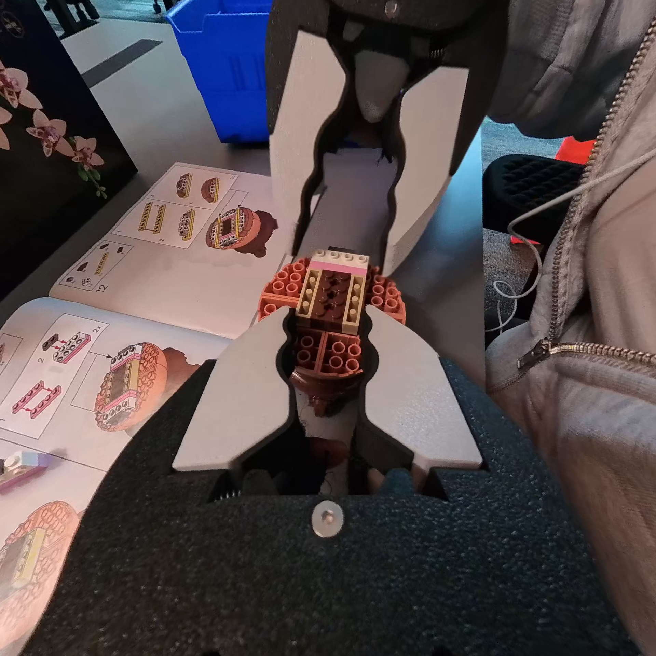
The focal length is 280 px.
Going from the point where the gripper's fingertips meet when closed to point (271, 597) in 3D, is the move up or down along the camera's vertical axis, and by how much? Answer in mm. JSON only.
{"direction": "down", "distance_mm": 49}

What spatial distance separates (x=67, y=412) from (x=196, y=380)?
0.506 ft

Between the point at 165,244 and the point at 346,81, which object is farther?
the point at 165,244

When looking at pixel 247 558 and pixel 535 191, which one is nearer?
pixel 247 558

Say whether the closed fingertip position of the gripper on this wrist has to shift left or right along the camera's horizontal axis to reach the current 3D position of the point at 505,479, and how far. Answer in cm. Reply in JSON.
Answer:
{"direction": "right", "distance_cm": 3.8}

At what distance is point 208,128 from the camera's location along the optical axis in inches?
13.89

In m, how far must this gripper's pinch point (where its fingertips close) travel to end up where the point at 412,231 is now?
0.06

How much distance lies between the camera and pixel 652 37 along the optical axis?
14.0 centimetres

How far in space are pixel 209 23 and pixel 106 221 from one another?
19.4 cm

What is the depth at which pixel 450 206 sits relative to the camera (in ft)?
0.91

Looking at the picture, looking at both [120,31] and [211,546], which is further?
[120,31]

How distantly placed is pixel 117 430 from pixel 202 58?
320 mm

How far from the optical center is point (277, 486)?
5.85 inches

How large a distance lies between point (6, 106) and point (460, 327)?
1.183ft

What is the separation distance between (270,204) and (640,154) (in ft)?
0.85

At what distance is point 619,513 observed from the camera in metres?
0.10

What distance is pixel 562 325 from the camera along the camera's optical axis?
16.3 centimetres

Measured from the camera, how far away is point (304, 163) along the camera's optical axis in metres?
0.13

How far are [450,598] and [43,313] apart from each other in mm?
284

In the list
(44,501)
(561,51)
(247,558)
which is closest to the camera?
(247,558)

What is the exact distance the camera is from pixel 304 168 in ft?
0.43

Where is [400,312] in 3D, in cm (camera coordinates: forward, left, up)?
(14.9, -3.9, 0.9)

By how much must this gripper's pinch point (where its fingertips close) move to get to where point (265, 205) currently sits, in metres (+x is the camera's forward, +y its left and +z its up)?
(0.133, 0.063, 0.115)

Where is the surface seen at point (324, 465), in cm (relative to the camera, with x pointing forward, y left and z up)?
(11.8, 0.2, -5.9)

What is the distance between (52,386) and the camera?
18.0 centimetres

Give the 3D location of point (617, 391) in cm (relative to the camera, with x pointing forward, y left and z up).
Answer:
(10.8, -11.4, -2.5)

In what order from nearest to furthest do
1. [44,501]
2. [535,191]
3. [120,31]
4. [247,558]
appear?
[247,558] → [44,501] → [535,191] → [120,31]
